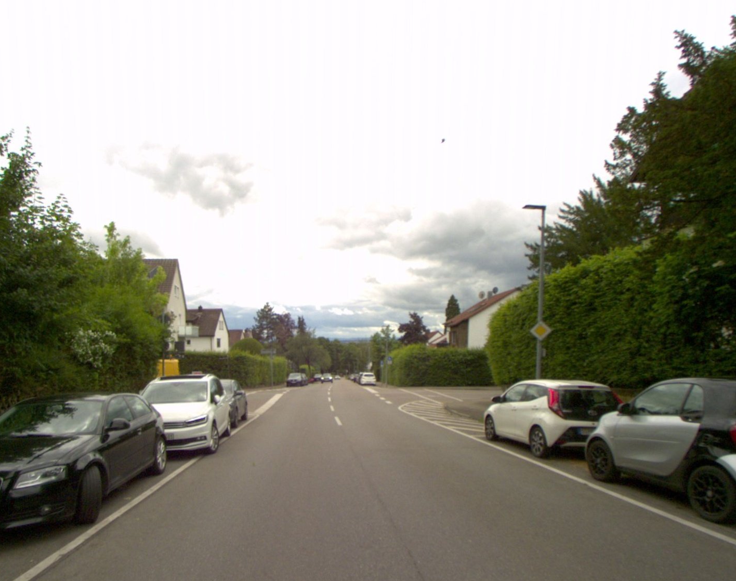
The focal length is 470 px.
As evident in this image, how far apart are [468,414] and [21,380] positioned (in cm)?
1564

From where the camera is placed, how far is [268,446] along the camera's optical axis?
414 inches

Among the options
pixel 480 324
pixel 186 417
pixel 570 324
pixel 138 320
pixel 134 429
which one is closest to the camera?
pixel 134 429

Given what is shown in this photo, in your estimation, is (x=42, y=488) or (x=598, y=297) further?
(x=598, y=297)

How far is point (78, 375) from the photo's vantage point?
446 inches

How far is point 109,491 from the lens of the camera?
4.98 meters

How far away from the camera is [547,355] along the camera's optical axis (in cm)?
1752

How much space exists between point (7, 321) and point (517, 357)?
17.5m

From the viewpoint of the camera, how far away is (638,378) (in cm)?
1304

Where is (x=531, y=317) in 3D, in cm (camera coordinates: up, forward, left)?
(-112, 1839, -585)

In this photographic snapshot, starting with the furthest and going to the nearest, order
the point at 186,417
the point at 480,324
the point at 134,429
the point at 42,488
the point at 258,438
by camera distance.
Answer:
the point at 480,324, the point at 258,438, the point at 186,417, the point at 134,429, the point at 42,488

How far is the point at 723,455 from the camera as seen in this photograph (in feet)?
16.4

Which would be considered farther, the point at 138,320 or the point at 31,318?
the point at 138,320

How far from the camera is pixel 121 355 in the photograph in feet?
45.4

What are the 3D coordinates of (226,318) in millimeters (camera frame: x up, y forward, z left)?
(-4475, 75569, 23343)

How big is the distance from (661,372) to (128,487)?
39.6 ft

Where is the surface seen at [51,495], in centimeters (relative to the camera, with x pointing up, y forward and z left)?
(-196, 398, 309)

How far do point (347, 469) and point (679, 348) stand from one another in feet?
28.4

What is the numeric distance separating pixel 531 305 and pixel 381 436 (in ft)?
29.7

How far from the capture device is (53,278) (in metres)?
8.79

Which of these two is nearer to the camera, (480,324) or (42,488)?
(42,488)

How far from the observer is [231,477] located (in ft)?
23.6

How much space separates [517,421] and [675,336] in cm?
451
